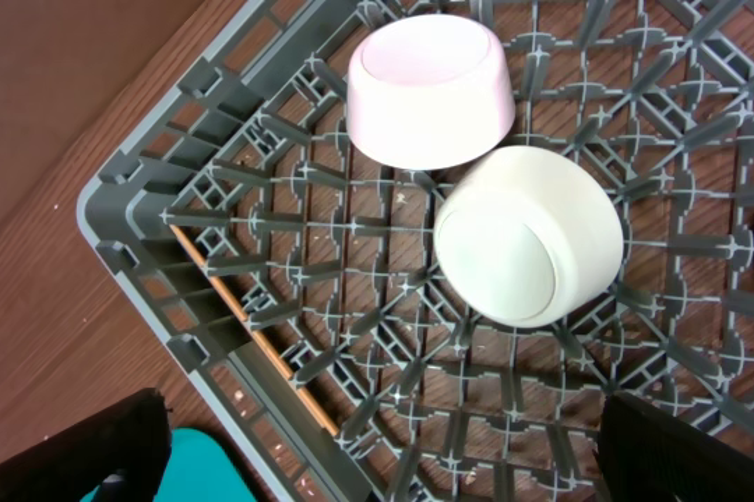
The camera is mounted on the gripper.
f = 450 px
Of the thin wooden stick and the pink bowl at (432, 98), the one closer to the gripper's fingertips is the pink bowl.
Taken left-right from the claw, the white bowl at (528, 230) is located 3 inches right.
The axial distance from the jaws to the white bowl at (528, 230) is 6 inches.
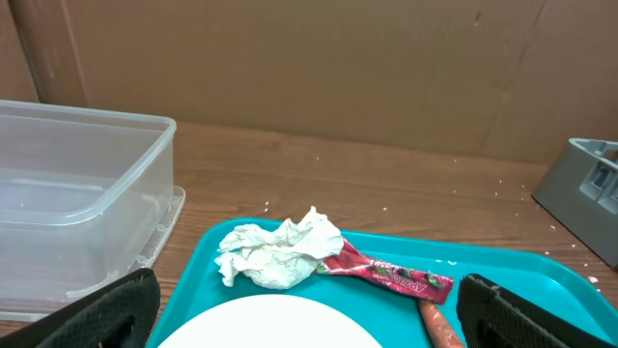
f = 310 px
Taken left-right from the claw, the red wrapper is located 4 inches right.
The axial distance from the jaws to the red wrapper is 5 inches.
